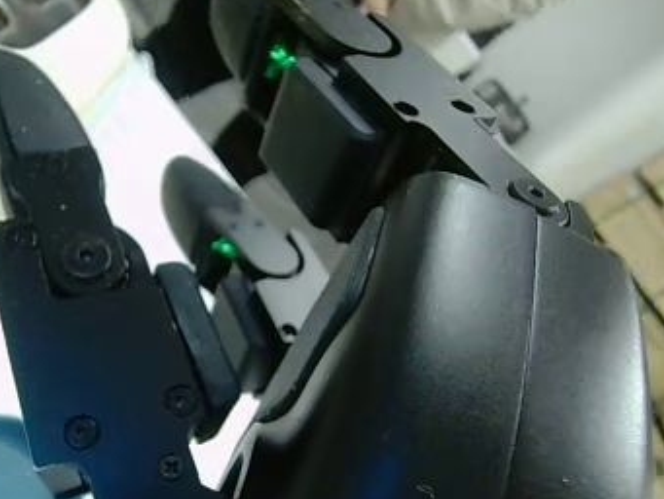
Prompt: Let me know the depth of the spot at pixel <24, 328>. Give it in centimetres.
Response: approx. 7.1 cm

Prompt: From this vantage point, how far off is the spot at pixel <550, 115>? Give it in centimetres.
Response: approx. 382.8 cm

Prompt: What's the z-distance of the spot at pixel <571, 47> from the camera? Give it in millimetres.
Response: approx. 3791 mm

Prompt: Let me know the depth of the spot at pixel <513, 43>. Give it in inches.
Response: approx. 153.4 in

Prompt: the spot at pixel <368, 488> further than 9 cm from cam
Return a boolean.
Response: false

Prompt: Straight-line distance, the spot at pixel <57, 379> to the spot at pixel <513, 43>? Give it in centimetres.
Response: approx. 416.8 cm

